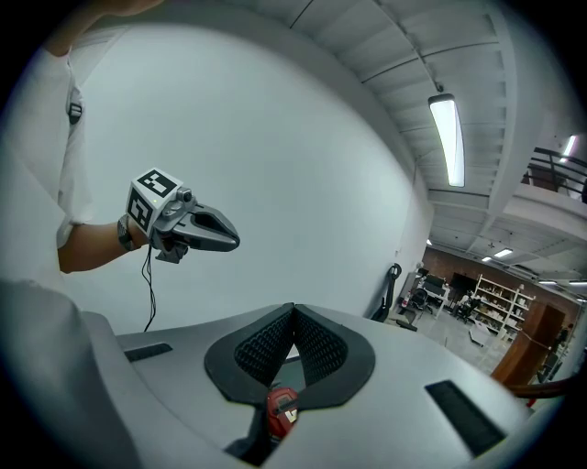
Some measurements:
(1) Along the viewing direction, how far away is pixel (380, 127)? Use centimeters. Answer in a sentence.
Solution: The camera is 90.9cm from pixel (380, 127).
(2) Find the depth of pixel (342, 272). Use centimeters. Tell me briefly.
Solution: 104.0cm from the camera.
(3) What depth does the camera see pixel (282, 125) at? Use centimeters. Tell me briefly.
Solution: About 57.8cm.
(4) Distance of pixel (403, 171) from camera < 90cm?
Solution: no
